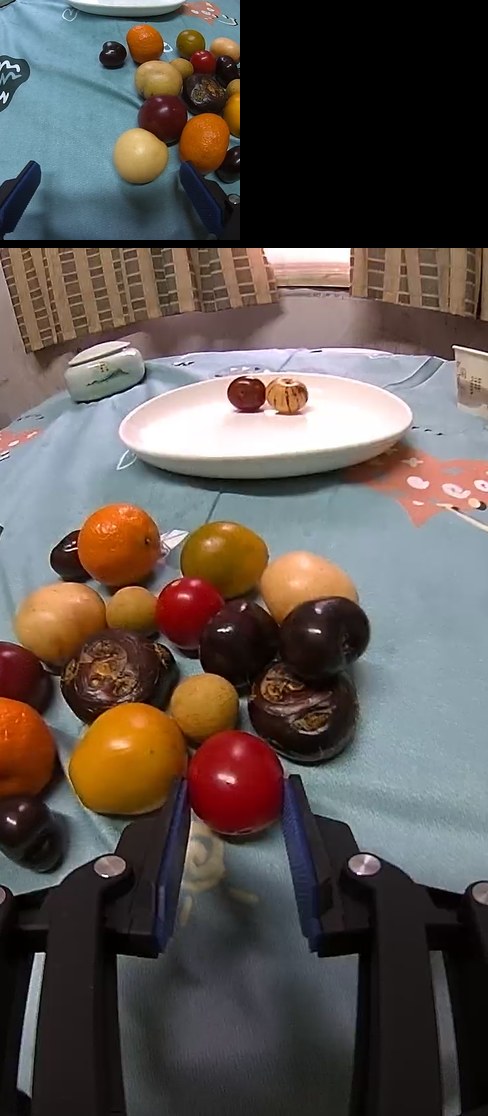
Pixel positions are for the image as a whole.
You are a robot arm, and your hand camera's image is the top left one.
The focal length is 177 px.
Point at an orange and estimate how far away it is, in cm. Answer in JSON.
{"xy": [204, 142], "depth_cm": 10.1}
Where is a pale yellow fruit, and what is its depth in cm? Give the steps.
Position in the image: (139, 155)
Edges: (121, 178), (155, 136)
Span in the image = √((155 - 121)² + (178 - 136)²) = 54 px
True span ≈ 3.6 cm
Distance = focal length · true span / span in the image = 177 · 3.6 / 54 = 11.8 cm
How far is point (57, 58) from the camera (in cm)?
21.3
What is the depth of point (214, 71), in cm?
16.9
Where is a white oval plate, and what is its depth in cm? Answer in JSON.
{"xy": [127, 7], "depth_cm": 22.7}
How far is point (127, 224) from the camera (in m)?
0.10
